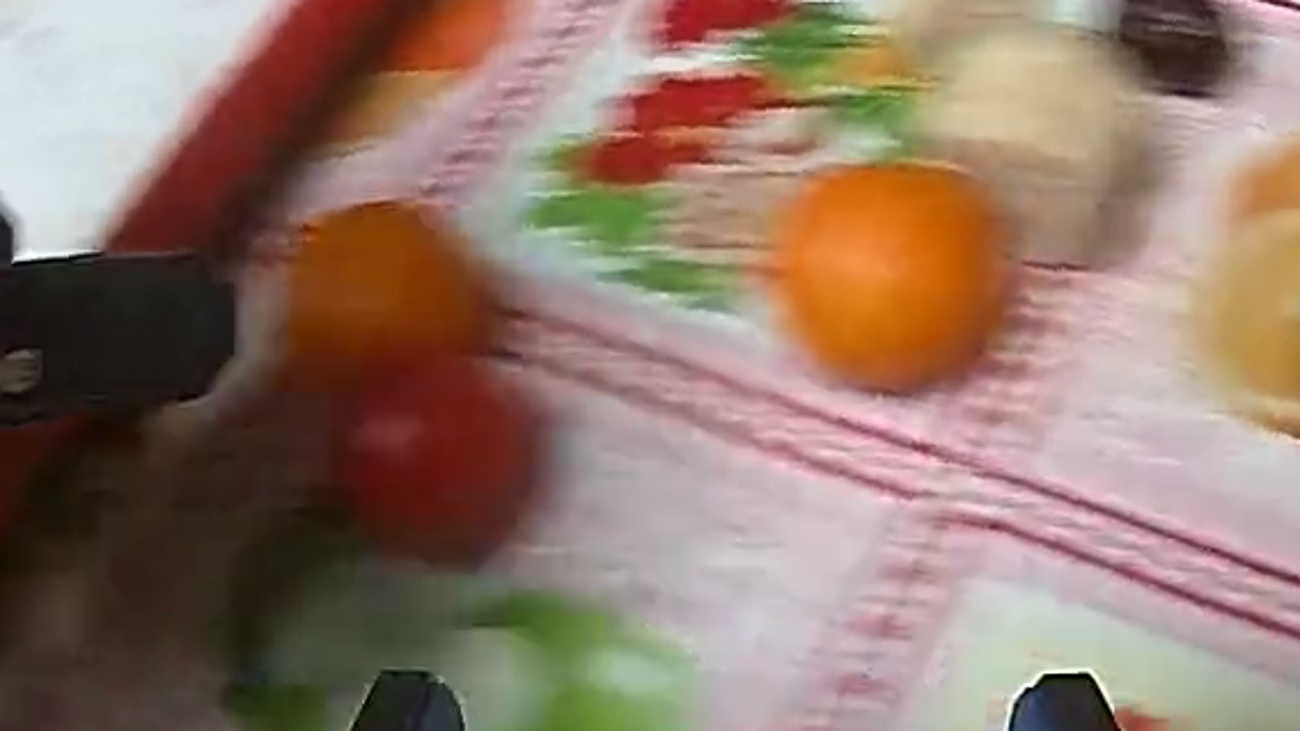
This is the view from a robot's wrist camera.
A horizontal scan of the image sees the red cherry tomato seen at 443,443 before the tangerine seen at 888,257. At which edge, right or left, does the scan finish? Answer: right
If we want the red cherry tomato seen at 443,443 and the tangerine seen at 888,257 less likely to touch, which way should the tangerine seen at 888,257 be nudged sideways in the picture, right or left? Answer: right
